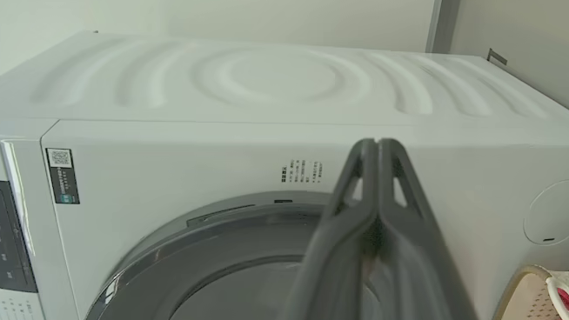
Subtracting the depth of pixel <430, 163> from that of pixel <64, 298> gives 8.4 centimeters.
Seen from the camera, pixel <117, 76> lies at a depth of 64.8 centimeters.
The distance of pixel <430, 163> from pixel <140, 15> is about 80.3 centimeters.
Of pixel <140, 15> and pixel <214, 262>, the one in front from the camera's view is pixel <214, 262>.
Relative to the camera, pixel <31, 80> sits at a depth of 62.1 centimeters.
